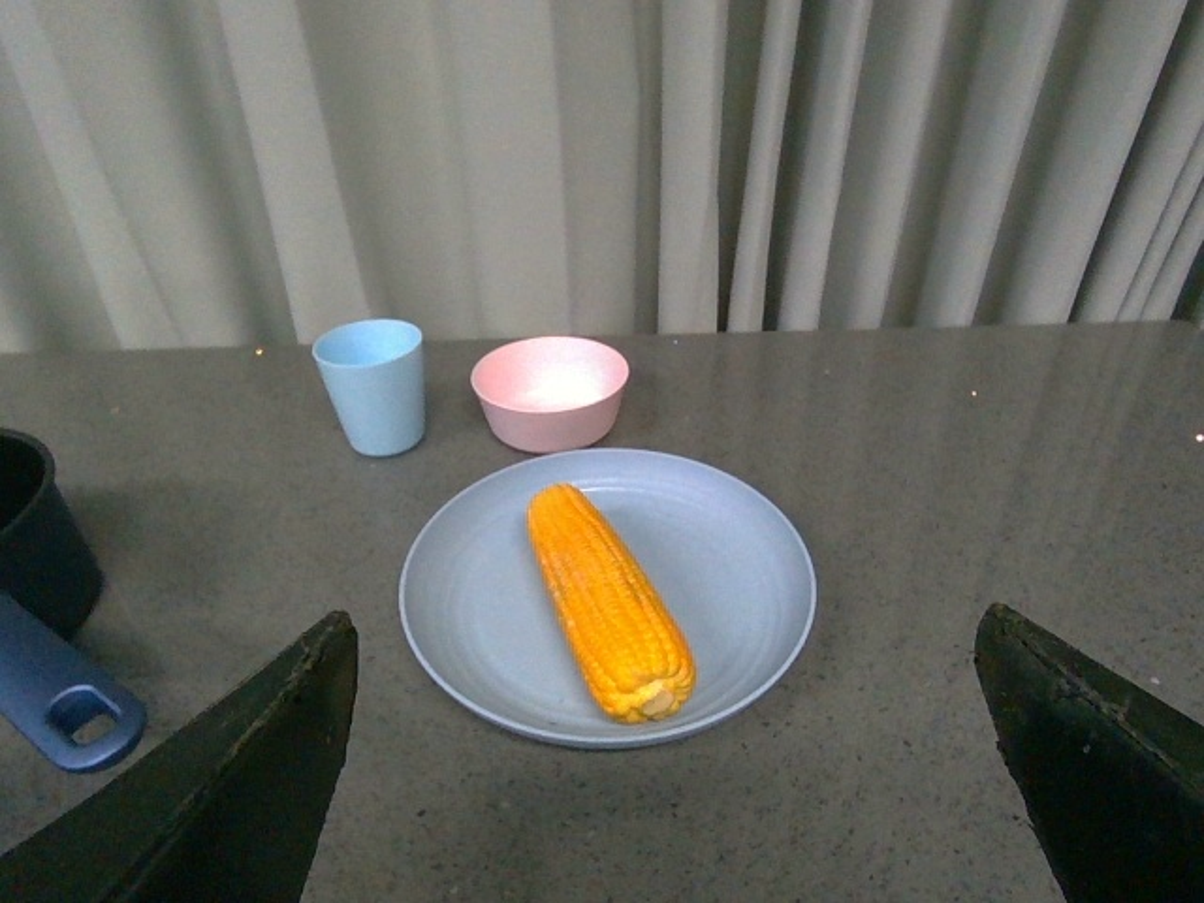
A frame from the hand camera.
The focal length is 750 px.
[request] Please provide the camera-relative position of the pot handle as an (x, y, z) triple in millimeters, using the convention x right, y up, z backward.
[reply] (-197, -85, -267)
[request] Using the camera axes x right, y up, z backward, what are the x, y, z coordinates of the corn in millimeters?
[reply] (12, -86, -345)
